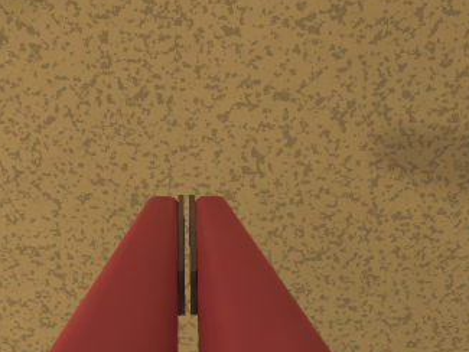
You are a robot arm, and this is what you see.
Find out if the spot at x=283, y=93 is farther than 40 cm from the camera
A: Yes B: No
B: No
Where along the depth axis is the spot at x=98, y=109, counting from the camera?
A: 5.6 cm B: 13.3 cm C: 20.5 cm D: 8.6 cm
C: 20.5 cm
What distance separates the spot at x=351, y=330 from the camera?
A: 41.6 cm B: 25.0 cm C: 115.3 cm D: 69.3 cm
B: 25.0 cm
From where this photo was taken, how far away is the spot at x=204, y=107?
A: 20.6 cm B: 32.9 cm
A: 20.6 cm
